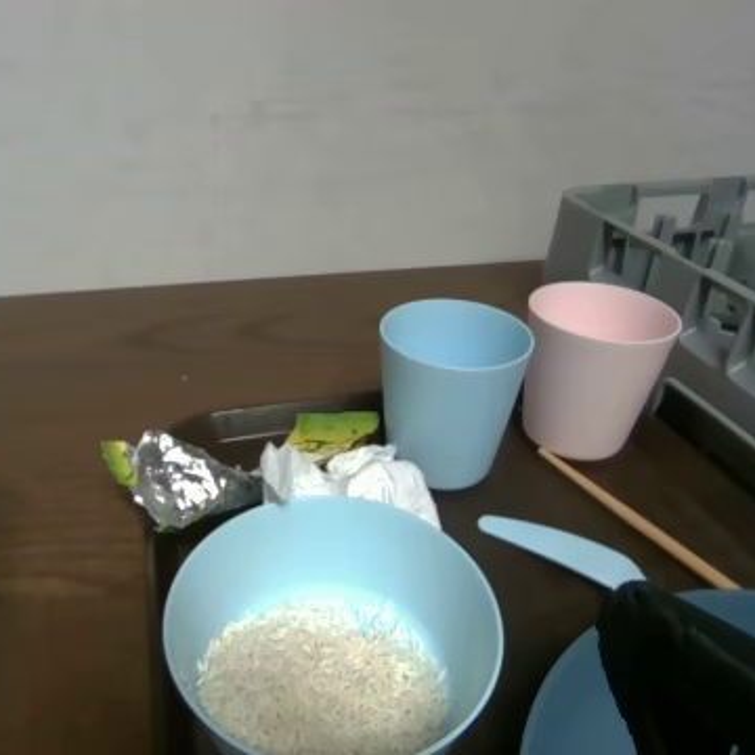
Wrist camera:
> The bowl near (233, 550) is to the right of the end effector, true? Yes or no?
no
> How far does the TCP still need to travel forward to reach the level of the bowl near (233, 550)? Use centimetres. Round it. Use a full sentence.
Measured along the approach axis, the fingertips are short of the bowl near (233, 550) by 15 centimetres.
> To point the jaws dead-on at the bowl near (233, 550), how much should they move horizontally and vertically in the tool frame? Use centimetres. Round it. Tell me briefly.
Go 2 centimetres left and 11 centimetres down.
